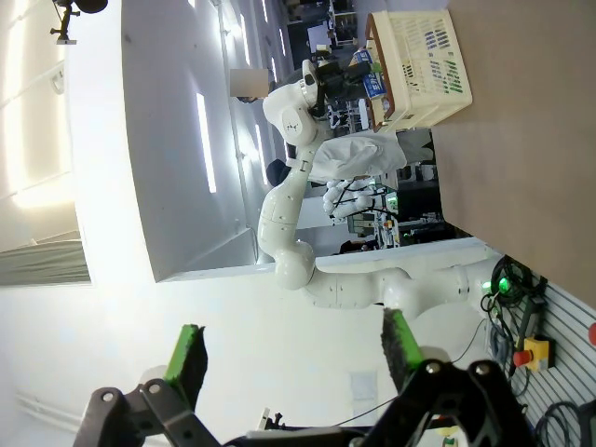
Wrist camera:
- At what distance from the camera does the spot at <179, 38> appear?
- The camera is 9 ft from the spot at <179, 38>.
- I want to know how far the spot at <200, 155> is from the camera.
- Approximately 10 ft.
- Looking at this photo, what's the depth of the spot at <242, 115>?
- 14 ft.
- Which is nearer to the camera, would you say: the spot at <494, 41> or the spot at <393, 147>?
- The spot at <494, 41> sits closer.
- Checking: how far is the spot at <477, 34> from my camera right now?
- 2 ft, roughly.
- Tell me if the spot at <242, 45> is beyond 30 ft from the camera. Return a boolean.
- false
